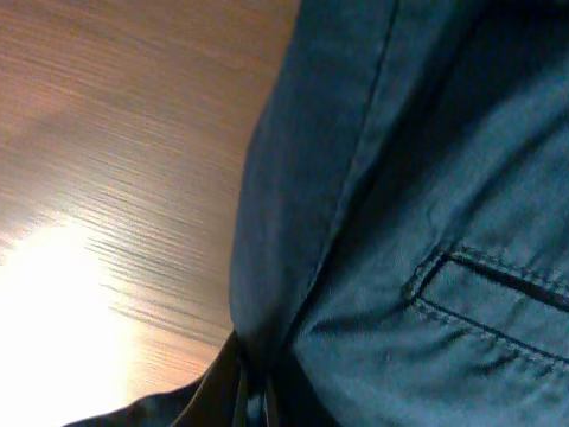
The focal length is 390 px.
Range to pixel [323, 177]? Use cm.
15.3 cm
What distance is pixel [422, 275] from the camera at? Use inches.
6.6 in
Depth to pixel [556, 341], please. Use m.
0.182 m
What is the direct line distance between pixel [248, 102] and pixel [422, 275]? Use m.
0.103 m
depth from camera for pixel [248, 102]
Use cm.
13.0 cm
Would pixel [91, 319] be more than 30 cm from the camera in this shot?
no
